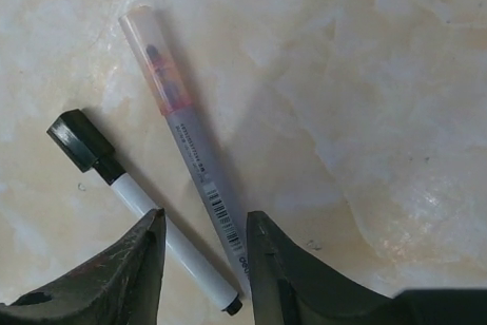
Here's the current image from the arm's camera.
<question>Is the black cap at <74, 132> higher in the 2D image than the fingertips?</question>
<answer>Yes</answer>
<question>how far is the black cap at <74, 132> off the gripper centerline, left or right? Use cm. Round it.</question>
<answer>Left: 5 centimetres</answer>
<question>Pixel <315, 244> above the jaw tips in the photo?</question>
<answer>No</answer>
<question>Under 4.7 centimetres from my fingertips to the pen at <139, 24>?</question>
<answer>No</answer>
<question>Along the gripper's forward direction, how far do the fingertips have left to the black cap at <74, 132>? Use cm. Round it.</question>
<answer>3 centimetres</answer>
